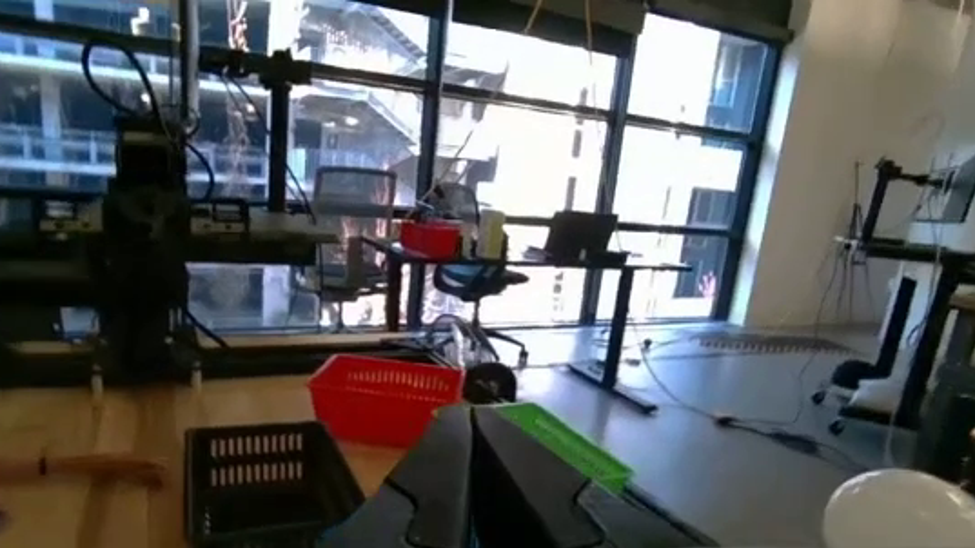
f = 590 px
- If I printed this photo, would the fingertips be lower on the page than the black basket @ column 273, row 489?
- No.
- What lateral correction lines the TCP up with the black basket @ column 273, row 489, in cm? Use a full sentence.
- Compared with the fingertips, the black basket @ column 273, row 489 sits off to the side by 13.6 cm left.
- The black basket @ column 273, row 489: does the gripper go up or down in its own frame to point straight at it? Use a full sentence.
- To aim directly at the black basket @ column 273, row 489, the end effector must shift, in its own frame, down.
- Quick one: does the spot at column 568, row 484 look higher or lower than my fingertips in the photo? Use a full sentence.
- The spot at column 568, row 484 is lower in the photo.
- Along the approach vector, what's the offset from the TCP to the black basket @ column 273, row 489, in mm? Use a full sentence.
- The gripper's remaining advance to be level with the black basket @ column 273, row 489 is 322 mm.
